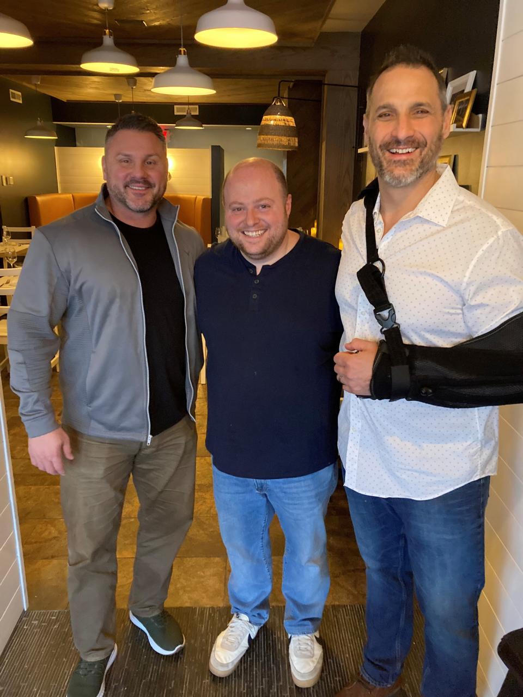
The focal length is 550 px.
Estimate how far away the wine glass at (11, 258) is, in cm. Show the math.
Edges: (11, 245), (12, 268)
True size: about 22.0 cm
Apparent size = sqrt((12 - 11)^2 + (268 - 245)^2) = 23 px
Distance = focal length * true size / apparent size = 550 * 22.0 / 23 = 526.1 cm
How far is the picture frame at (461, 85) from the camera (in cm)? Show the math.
Edges: (475, 70), (448, 103)
True size: about 20.1 cm
Apparent size = sqrt((475 - 448)^2 + (103 - 70)^2) = 43 px
Distance = focal length * true size / apparent size = 550 * 20.1 / 43 = 257.1 cm
